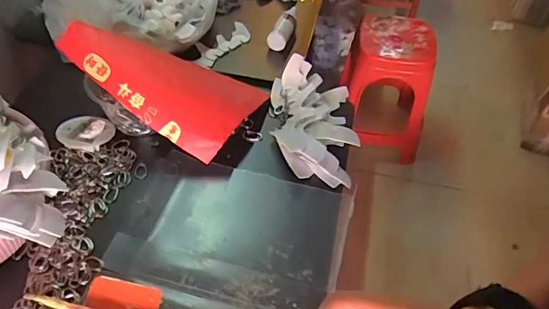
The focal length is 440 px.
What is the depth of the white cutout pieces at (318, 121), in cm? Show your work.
Opposite edges: (298, 53), (301, 179)
Physical size: about 21.2 cm
Size in pixels = sqrt((301 - 298)^2 + (179 - 53)^2) = 126 px
Depth = focal length * physical size / size in pixels = 440 * 21.2 / 126 = 74.0 cm
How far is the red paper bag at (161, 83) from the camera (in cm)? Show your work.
Opposite edges: (55, 43), (243, 122)
Physical size: about 33.6 cm
Size in pixels = sqrt((243 - 55)^2 + (122 - 43)^2) = 204 px
Depth = focal length * physical size / size in pixels = 440 * 33.6 / 204 = 72.5 cm
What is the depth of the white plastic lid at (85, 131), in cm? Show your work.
Opposite edges: (56, 129), (113, 137)
Physical size: about 9.3 cm
Size in pixels = sqrt((113 - 56)^2 + (137 - 129)^2) = 58 px
Depth = focal length * physical size / size in pixels = 440 * 9.3 / 58 = 70.6 cm
